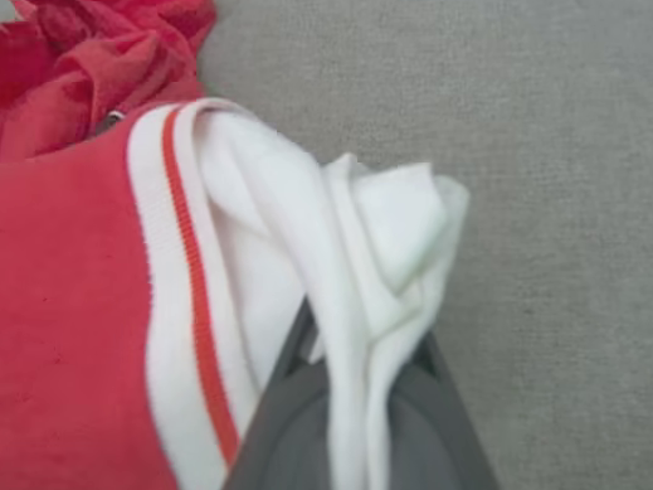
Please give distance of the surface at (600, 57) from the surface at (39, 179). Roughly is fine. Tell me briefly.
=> Approximately 26 centimeters.
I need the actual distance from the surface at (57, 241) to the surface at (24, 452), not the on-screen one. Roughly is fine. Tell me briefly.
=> It comes to 4 centimeters.
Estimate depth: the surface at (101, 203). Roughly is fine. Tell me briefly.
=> It's 13 centimeters away.
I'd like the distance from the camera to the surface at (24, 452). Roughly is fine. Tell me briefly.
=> 12 centimeters or so.
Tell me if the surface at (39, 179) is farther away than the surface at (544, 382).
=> no
